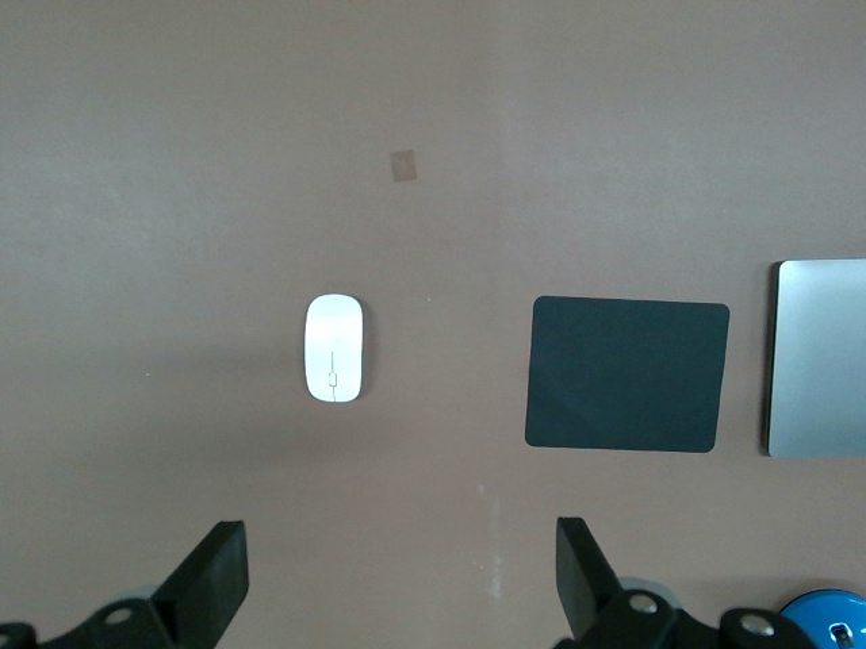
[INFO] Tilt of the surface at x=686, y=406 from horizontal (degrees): 0
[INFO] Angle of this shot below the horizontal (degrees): 83
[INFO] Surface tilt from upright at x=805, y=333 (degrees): 89
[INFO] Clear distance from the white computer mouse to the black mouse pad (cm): 17.5
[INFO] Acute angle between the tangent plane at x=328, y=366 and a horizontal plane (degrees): 3
